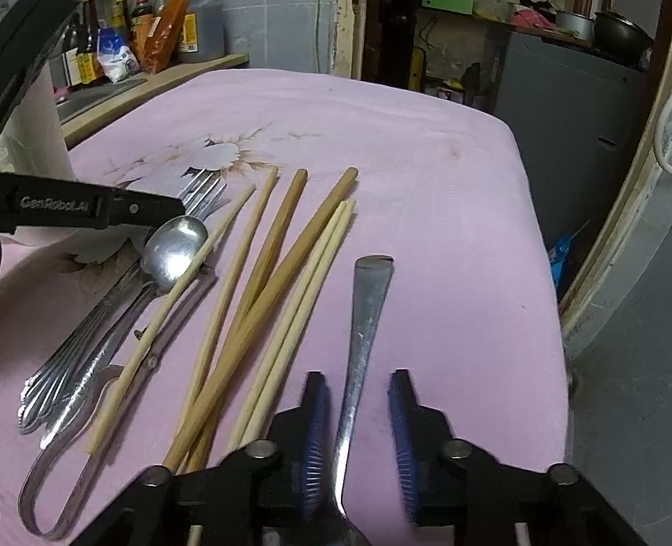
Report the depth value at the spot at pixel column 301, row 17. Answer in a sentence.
The camera is 61.1 centimeters from the spot at pixel column 301, row 17.
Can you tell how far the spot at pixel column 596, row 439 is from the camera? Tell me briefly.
Roughly 63.5 centimeters from the viewpoint.
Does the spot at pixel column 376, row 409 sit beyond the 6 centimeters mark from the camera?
yes
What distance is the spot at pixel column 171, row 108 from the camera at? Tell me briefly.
Around 37.7 centimeters.
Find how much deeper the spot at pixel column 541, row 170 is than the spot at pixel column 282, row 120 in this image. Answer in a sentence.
The gap is 65.0 centimeters.
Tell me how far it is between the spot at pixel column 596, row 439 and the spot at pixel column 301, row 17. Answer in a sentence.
It comes to 120.2 centimeters.
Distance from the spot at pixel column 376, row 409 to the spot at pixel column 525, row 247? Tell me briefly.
Roughly 12.8 centimeters in a straight line.
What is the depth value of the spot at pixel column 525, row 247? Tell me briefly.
About 18.0 centimeters from the camera.
